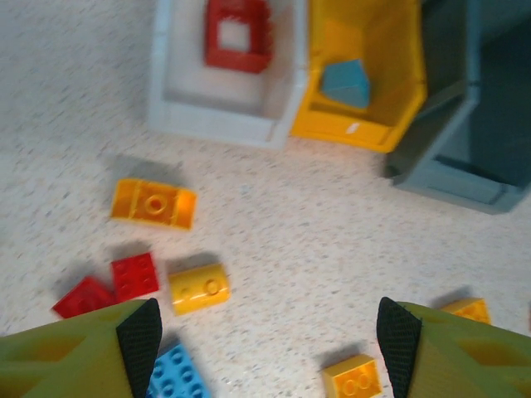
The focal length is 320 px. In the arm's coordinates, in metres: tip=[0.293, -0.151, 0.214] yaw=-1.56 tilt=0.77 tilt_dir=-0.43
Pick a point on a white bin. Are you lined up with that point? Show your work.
White bin: at (197, 99)
Going straight down, the gripper lands at: (187, 284)
Error right in the image ≈ 0.004 m
Error up in the image ≈ 0.172 m
Image right, in the arm's axes = (cos(yaw), sin(yaw)) = (cos(-1.56), sin(-1.56)) = (0.011, -1.000)
Image up, in the arm's axes = (-sin(yaw), cos(yaw)) = (1.000, 0.011)
Move = error right × image right + error up × image up = 0.004 × (0.011, -1.000) + 0.172 × (1.000, 0.011) = (0.172, -0.002) m
Goal = tip + move = (0.293, -0.151) + (0.172, -0.002) = (0.465, -0.153) m
Distance to move = √(0.172² + (-0.002)²) = 0.172 m
Lined up (within 0.02 m)? 0.172 ≥ 0.02, so no
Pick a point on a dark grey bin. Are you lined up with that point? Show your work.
Dark grey bin: at (458, 157)
Going straight down, the gripper lands at: (187, 284)
Error right in the image ≈ 0.337 m
Error up in the image ≈ 0.152 m
Image right, in the arm's axes = (cos(yaw), sin(yaw)) = (cos(-1.56), sin(-1.56)) = (0.011, -1.000)
Image up, in the arm's axes = (-sin(yaw), cos(yaw)) = (1.000, 0.011)
Move = error right × image right + error up × image up = 0.337 × (0.011, -1.000) + 0.152 × (1.000, 0.011) = (0.156, -0.335) m
Goal = tip + move = (0.293, -0.151) + (0.156, -0.335) = (0.449, -0.486) m
Distance to move = √(0.156² + (-0.335)²) = 0.370 m
Lined up (within 0.02 m)? 0.370 ≥ 0.02, so no
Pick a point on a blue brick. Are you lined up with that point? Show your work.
Blue brick: at (345, 84)
Going straight down, the gripper lands at: (187, 284)
Error right in the image ≈ 0.150 m
Error up in the image ≈ 0.200 m
Image right, in the arm's axes = (cos(yaw), sin(yaw)) = (cos(-1.56), sin(-1.56)) = (0.011, -1.000)
Image up, in the arm's axes = (-sin(yaw), cos(yaw)) = (1.000, 0.011)
Move = error right × image right + error up × image up = 0.150 × (0.011, -1.000) + 0.200 × (1.000, 0.011) = (0.202, -0.148) m
Goal = tip + move = (0.293, -0.151) + (0.202, -0.148) = (0.495, -0.299) m
Distance to move = √(0.202² + (-0.148)²) = 0.250 m
Lined up (within 0.02 m)? 0.250 ≥ 0.02, so no
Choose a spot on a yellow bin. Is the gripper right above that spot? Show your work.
Yellow bin: at (377, 32)
Going straight down, the gripper lands at: (187, 284)
Error right in the image ≈ 0.199 m
Error up in the image ≈ 0.280 m
Image right, in the arm's axes = (cos(yaw), sin(yaw)) = (cos(-1.56), sin(-1.56)) = (0.011, -1.000)
Image up, in the arm's axes = (-sin(yaw), cos(yaw)) = (1.000, 0.011)
Move = error right × image right + error up × image up = 0.199 × (0.011, -1.000) + 0.280 × (1.000, 0.011) = (0.282, -0.196) m
Goal = tip + move = (0.293, -0.151) + (0.282, -0.196) = (0.575, -0.347) m
Distance to move = √(0.282² + (-0.196)²) = 0.343 m
Lined up (within 0.02 m)? 0.343 ≥ 0.02, so no
